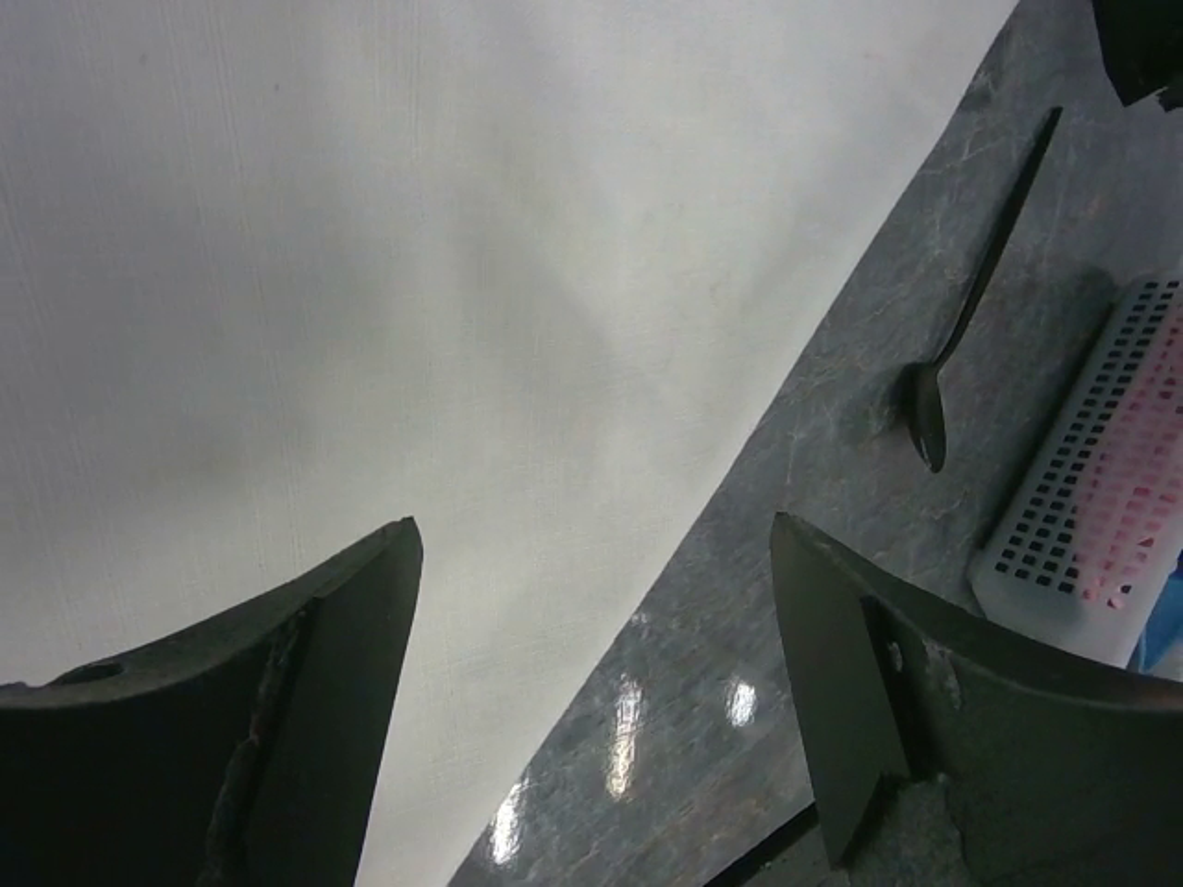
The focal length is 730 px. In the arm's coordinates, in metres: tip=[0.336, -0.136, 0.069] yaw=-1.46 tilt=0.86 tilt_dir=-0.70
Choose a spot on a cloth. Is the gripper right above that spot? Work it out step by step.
Cloth: at (483, 268)
Where the gripper would land: (448, 459)
Gap right in the picture ≈ 0.012 m
Gap up in the picture ≈ 0.049 m
Picture right, in the arm's axes = (cos(yaw), sin(yaw)) = (cos(-1.46), sin(-1.46)) = (0.111, -0.994)
Picture up, in the arm's axes = (-sin(yaw), cos(yaw)) = (0.994, 0.111)
Move = gap right * picture right + gap up * picture up = 0.012 * (0.111, -0.994) + 0.049 * (0.994, 0.111) = (0.050, -0.006) m
Goal = tip + move = (0.336, -0.136) + (0.050, -0.006) = (0.386, -0.142) m
Distance to move = sqrt(0.050^2 + (-0.006)^2) = 0.050 m
Lined up (within 0.02 m)? 0.050 >= 0.02, so no
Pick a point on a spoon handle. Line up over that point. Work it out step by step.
Spoon handle: at (1021, 189)
Where the gripper would land: (448, 459)
Gap right in the picture ≈ 0.335 m
Gap up in the picture ≈ 0.070 m
Picture right, in the arm's axes = (cos(yaw), sin(yaw)) = (cos(-1.46), sin(-1.46)) = (0.111, -0.994)
Picture up, in the arm's axes = (-sin(yaw), cos(yaw)) = (0.994, 0.111)
Move = gap right * picture right + gap up * picture up = 0.335 * (0.111, -0.994) + 0.070 * (0.994, 0.111) = (0.107, -0.325) m
Goal = tip + move = (0.336, -0.136) + (0.107, -0.325) = (0.443, -0.461) m
Distance to move = sqrt(0.107^2 + (-0.325)^2) = 0.342 m
Lined up already (within 0.02 m)? 0.342 >= 0.02, so no
